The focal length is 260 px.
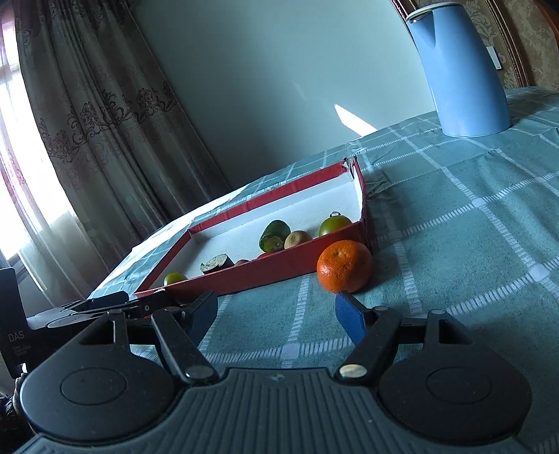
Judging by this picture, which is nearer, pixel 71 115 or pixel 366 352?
pixel 366 352

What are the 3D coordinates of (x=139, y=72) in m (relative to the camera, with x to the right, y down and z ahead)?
(-0.751, -0.877, 1.078)

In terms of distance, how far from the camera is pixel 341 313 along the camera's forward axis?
0.124m

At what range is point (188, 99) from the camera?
4.134 ft

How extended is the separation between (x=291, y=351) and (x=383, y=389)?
0.126m

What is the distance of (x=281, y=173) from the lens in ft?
2.114

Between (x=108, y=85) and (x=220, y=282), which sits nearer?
(x=220, y=282)

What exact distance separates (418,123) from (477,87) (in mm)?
229

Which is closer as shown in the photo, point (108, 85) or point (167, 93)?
point (108, 85)

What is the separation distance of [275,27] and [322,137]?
1.829 ft

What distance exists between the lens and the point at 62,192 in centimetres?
77.2

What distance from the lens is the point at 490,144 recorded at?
25.9 cm

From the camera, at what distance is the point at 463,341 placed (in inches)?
2.51

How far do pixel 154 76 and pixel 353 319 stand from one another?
62.91 inches

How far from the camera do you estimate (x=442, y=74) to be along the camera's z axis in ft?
0.950

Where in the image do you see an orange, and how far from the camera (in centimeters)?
(344, 266), 17.7 centimeters

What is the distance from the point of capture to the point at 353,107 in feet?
3.128

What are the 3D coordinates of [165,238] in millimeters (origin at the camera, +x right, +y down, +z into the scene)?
(-297, 14, 654)
